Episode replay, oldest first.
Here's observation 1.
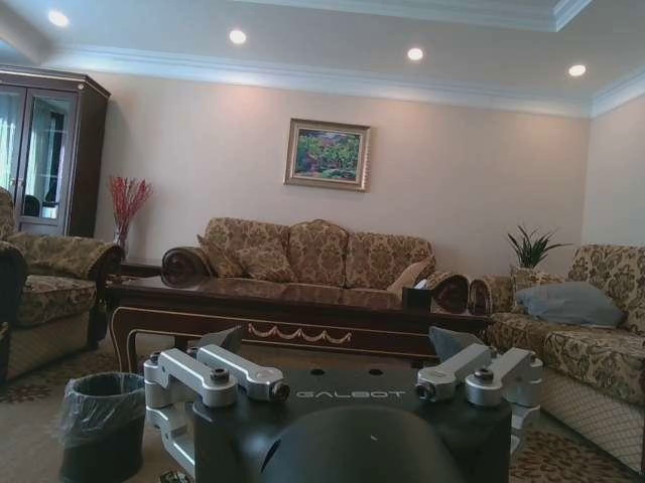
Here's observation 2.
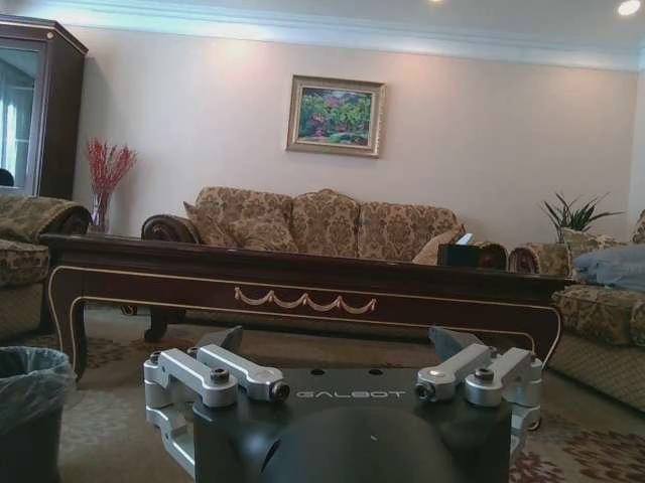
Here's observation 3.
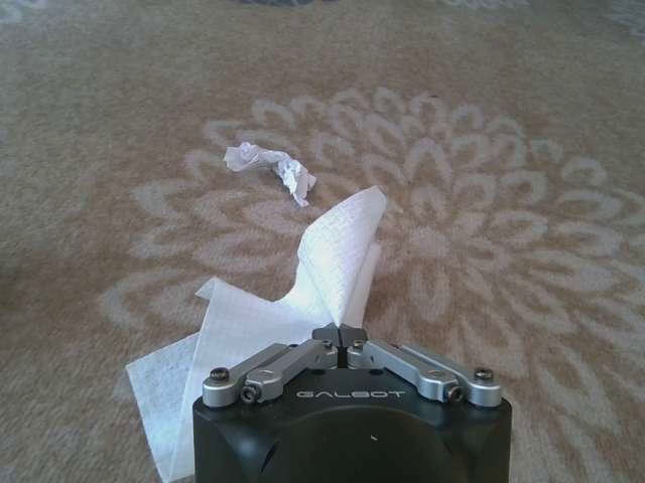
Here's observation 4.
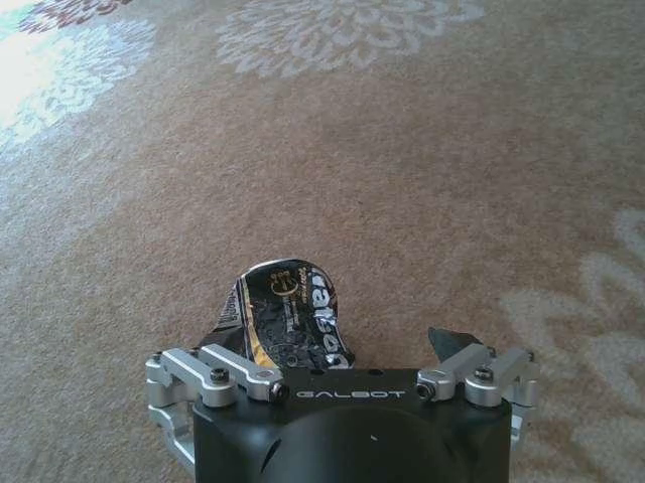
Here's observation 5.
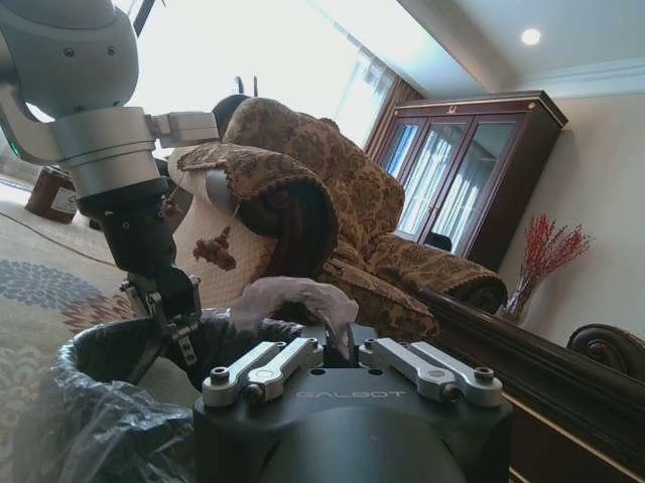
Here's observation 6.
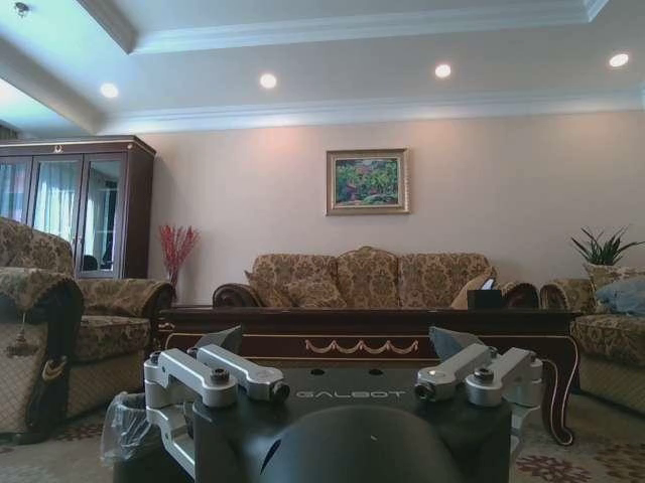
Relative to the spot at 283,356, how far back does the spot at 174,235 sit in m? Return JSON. {"value_m": 2.17}
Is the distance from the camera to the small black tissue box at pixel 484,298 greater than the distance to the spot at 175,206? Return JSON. {"value": false}
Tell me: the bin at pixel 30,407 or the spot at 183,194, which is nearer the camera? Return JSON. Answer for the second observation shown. {"value": "bin at pixel 30,407"}
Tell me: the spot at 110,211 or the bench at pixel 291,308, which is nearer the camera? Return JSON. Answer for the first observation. {"value": "bench at pixel 291,308"}
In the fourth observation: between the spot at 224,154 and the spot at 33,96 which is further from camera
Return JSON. {"value": "spot at 33,96"}
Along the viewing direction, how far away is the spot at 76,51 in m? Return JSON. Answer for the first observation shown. {"value_m": 3.85}
